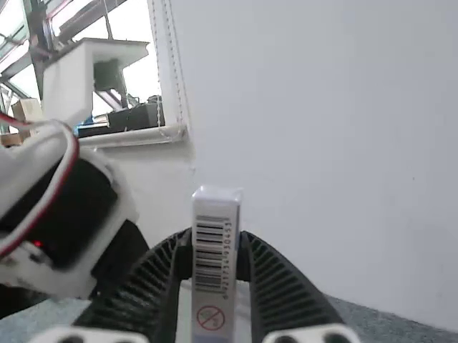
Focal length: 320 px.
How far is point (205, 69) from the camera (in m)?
0.565
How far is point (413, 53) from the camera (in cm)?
34.7
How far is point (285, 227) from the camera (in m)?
0.506
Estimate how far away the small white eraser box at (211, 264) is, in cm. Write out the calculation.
True size ≈ 1.7 cm
Endpoints: (192, 264), (236, 265)
Size in the image = √((236 − 192)² + (265 − 264)²) = 44 px
Depth = focal length × true size ÷ size in the image = 320 × 1.7 ÷ 44 = 12.4 cm
